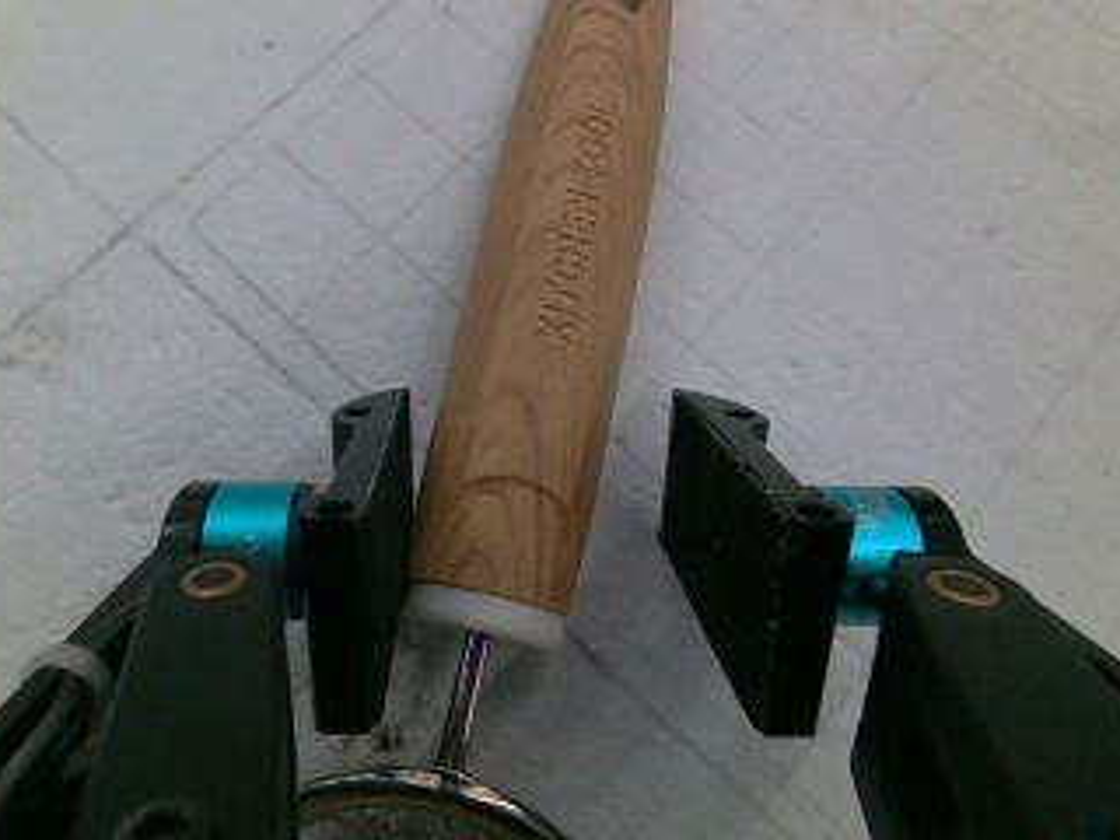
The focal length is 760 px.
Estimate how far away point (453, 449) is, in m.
0.083
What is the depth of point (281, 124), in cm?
12.7
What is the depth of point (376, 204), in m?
0.124
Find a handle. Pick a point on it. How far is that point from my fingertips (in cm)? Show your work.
Where the fingertips would meet: at (533, 470), depth: about 11.4 cm
Handle: at (509, 498), depth: about 8.0 cm
Ahead = object depth - fingertip depth = 8.0 - 11.4 = -3.4 cm
Right of the fingertips: about -0.5 cm
Down from the fingertips: about 0.1 cm
Distance = sqrt(ahead^2 + right^2 + down^2) = sqrt((-3.4)^2 + (-0.5)^2 + 0.1^2) = 3.4 cm
